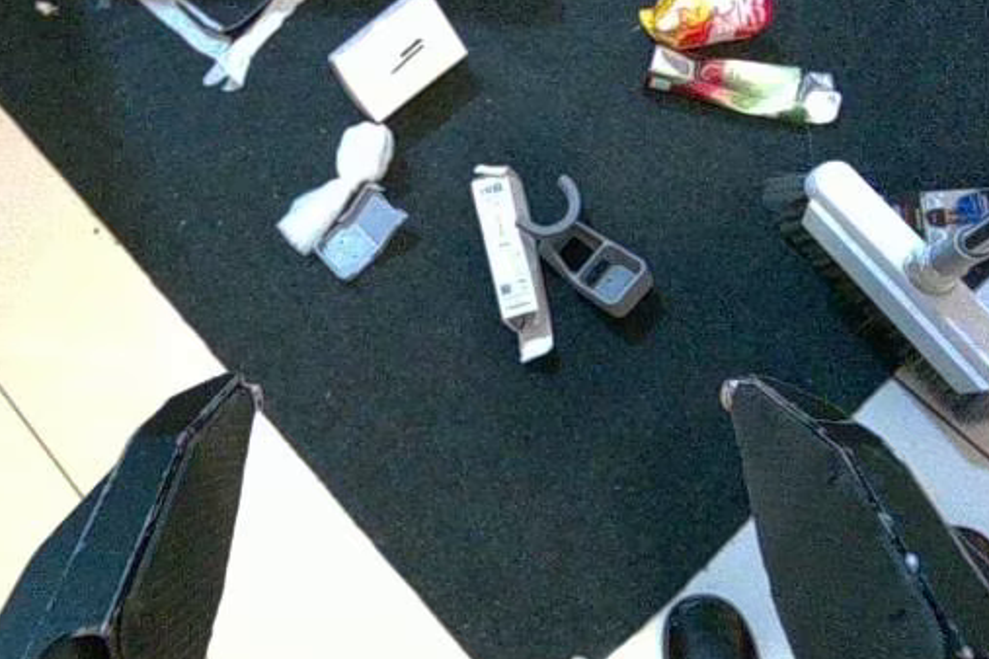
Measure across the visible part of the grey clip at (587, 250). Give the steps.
Real span ≈ 4.9 cm
Edge pixels: (560, 274), (604, 236)
Span in pixels = √((604 - 560)² + (274 - 236)²) = 58 px
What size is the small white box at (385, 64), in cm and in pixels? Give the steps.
Real span ≈ 10.6 cm
Edge pixels: (348, 94), (444, 18)
Span in pixels = √((444 - 348)² + (94 - 18)²) = 122 px
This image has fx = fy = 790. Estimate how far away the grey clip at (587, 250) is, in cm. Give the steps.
Distance from the camera = focal length × real span / span in pixels = 790 × 4.9 / 58 = 66.7 cm
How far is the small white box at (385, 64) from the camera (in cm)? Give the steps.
Distance from the camera = focal length × real span / span in pixels = 790 × 10.6 / 122 = 68.6 cm
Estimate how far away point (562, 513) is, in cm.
64.9
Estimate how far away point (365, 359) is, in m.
0.699
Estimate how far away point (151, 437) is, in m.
0.089
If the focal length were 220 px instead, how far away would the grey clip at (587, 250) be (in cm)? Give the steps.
Distance from the camera = focal length × real span / span in pixels = 220 × 4.9 / 58 = 18.6 cm
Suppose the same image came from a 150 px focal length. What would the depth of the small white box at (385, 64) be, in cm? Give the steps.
Distance from the camera = focal length × real span / span in pixels = 150 × 10.6 / 122 = 13.0 cm
